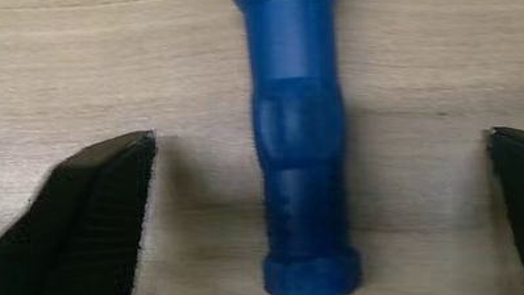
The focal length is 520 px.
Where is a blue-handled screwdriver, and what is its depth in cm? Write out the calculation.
Pixel: (294, 163)
Edge pixels: (253, 131), (344, 124)
Size in the image = sqrt((344 - 253)^2 + (131 - 124)^2) = 91 px
True size ≈ 1.7 cm
Depth = focal length * true size / size in the image = 520 * 1.7 / 91 = 9.7 cm
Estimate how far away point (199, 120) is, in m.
0.114
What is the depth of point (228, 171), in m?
0.111
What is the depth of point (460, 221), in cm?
10.5
